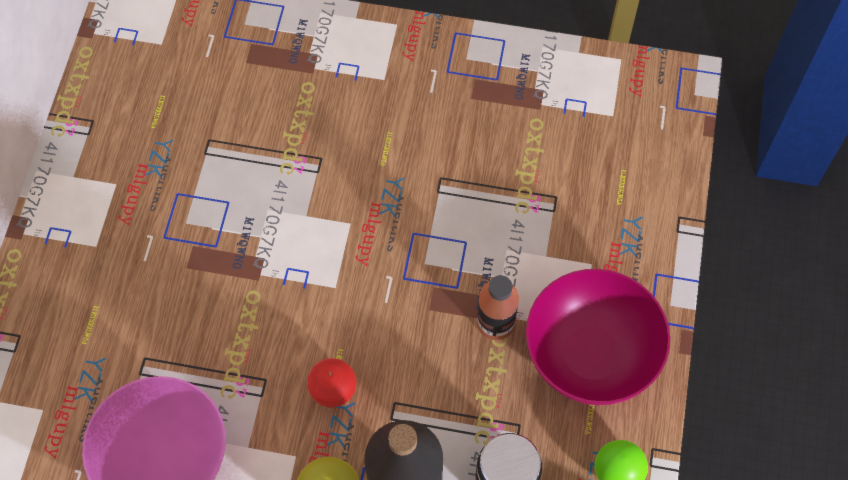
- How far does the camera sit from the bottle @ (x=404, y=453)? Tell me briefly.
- About 1.39 m from the camera.
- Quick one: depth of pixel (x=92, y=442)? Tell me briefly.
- 1.65 m, roughly.
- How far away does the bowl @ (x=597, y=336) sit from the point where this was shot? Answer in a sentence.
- The bowl @ (x=597, y=336) sits about 1.76 m away.
